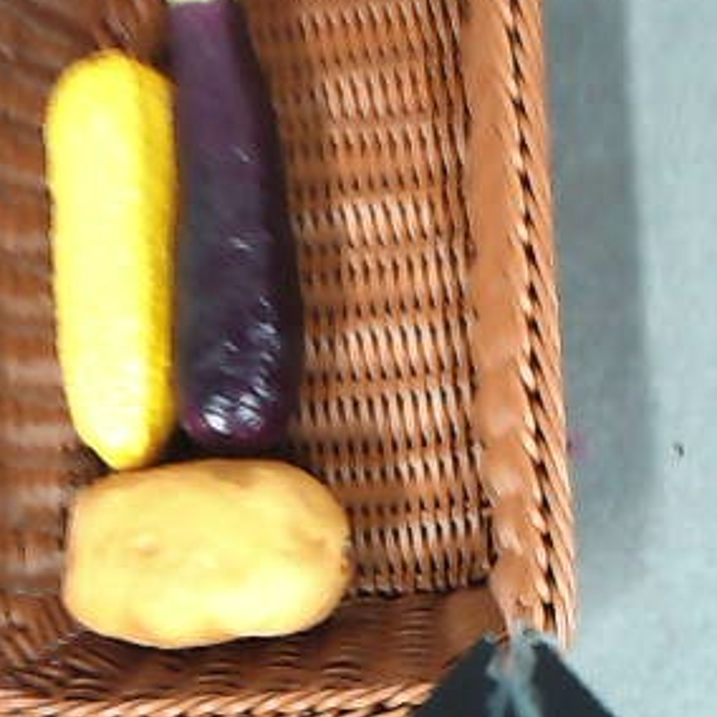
For the log: distance between the corn cob at pixel (117, 258) and the potato at pixel (205, 551), in mm? -> Approximately 94 mm.
Width across the potato at pixel (205, 551), please. Give it in mm. -> Approximately 54 mm.
Would you say the corn cob at pixel (117, 258) is wider than 90 mm? True or false? -> False.
What's the physical length of the corn cob at pixel (117, 258), in mm? -> Approximately 129 mm.
Looking at this picture, how long is the potato at pixel (205, 551), in mm? -> Approximately 82 mm.
From where this photo was taken, how far away is the eggplant at pixel (225, 220), in mm? -> Approximately 347 mm.
